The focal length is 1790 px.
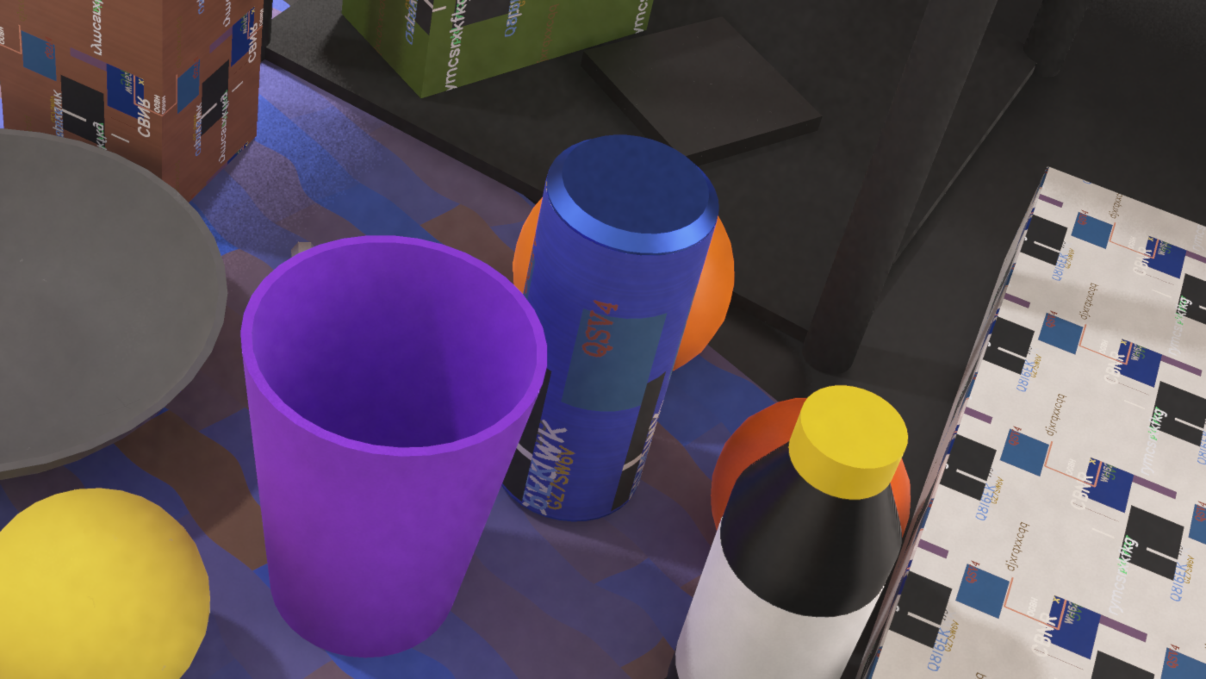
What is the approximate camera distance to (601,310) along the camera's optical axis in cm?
53.9

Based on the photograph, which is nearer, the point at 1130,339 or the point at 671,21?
the point at 1130,339

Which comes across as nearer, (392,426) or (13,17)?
(392,426)

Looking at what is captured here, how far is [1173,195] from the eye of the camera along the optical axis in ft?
2.658

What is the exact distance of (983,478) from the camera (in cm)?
59.0

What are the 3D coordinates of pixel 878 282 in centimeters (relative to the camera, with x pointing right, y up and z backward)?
(10.1, 2.1, -65.6)

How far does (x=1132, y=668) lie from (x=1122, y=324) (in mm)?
157

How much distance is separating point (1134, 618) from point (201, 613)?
0.286m

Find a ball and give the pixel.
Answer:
(99, 590)

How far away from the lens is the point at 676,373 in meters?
0.674

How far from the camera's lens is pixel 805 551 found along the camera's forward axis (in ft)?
1.616

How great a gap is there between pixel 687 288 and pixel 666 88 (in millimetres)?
246

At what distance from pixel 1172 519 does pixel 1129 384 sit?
0.061m

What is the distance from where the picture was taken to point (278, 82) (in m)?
0.753

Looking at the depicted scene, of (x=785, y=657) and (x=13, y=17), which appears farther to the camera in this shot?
(x=13, y=17)

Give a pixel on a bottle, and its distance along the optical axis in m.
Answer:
(800, 548), 0.493 m

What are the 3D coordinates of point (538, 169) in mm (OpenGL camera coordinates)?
(-26, 70, -733)

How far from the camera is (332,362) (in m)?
0.553

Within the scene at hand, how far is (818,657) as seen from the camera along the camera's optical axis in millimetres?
521
